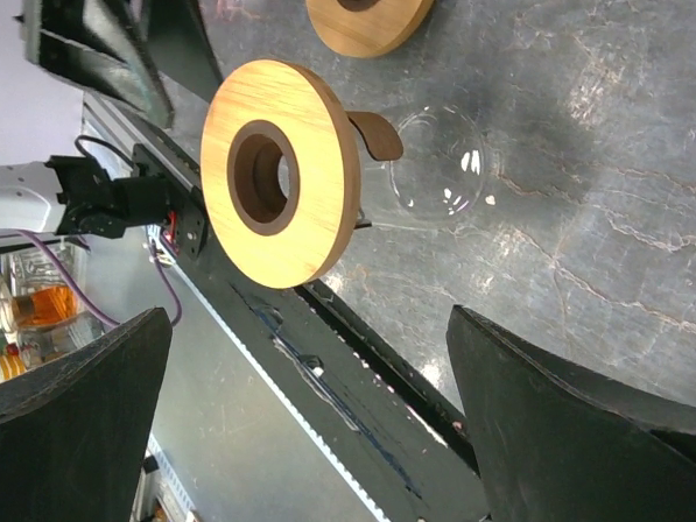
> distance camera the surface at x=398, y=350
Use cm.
41.7 cm
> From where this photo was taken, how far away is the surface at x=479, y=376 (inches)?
4.9 in
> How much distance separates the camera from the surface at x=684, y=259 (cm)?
27.0 cm
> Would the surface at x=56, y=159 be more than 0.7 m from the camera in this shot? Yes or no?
no
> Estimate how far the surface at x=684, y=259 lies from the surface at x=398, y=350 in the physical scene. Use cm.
21.2 cm
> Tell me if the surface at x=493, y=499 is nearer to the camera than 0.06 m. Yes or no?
no
